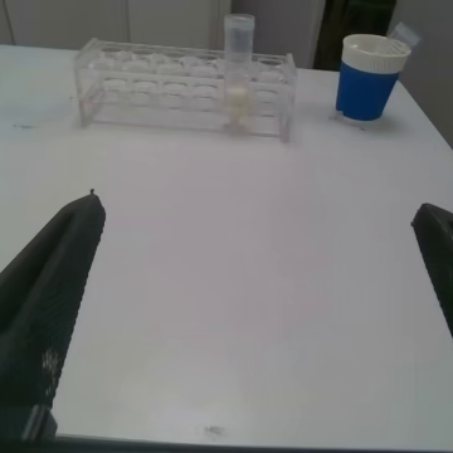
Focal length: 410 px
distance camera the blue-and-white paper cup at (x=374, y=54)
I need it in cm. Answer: roughly 44.8 cm
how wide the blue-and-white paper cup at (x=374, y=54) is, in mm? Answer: roughly 65 mm
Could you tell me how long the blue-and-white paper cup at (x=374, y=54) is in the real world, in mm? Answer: roughly 101 mm
